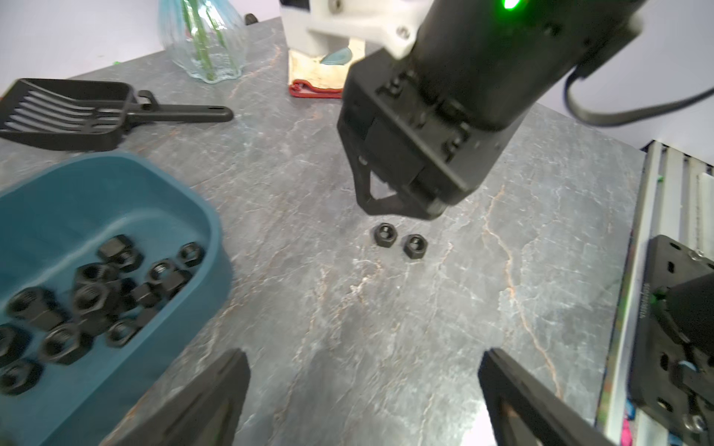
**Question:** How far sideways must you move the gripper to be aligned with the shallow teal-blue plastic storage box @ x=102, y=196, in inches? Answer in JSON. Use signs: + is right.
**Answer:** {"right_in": -8.9}

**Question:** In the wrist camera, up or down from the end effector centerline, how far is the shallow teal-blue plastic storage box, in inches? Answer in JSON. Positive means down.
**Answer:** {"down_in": -0.2}

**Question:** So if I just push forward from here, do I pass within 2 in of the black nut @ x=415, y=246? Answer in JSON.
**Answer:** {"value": false}

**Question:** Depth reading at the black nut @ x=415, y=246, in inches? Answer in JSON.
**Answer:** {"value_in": 10.0}

